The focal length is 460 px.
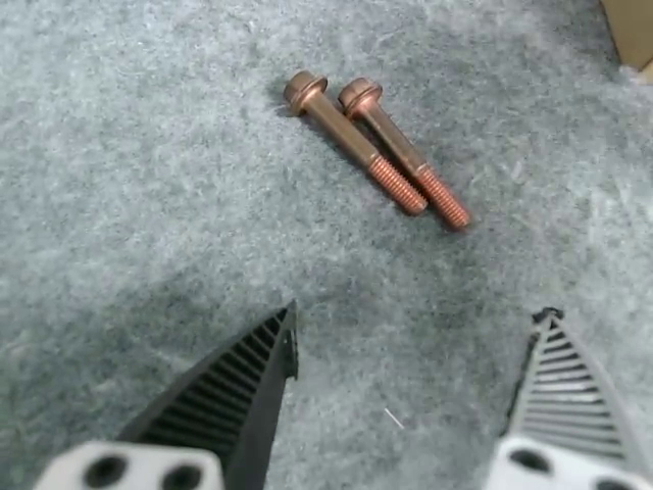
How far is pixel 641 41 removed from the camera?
23.4cm

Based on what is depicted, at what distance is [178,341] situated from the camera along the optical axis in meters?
0.162

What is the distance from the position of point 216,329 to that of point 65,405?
0.053 metres

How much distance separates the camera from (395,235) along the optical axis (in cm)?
18.7

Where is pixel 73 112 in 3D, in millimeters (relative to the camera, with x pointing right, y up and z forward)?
(-102, 53, 186)

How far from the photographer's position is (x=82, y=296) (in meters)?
0.162

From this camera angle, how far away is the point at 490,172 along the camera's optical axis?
0.668ft

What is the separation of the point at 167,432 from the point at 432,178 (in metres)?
0.142

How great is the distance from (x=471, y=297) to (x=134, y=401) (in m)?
0.128

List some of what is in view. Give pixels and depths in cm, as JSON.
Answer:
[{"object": "box", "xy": [635, 31], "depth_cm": 23.7}]

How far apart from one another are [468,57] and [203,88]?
0.418 feet

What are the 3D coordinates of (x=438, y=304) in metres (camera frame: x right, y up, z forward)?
(0.043, -0.023, 0.179)

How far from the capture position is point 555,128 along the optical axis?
0.217m

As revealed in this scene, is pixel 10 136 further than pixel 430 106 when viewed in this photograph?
No

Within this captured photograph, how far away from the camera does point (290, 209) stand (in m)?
0.185

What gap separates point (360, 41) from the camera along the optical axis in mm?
221

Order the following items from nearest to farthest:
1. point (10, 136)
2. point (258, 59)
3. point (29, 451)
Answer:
point (29, 451) < point (10, 136) < point (258, 59)

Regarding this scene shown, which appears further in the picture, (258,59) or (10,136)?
(258,59)
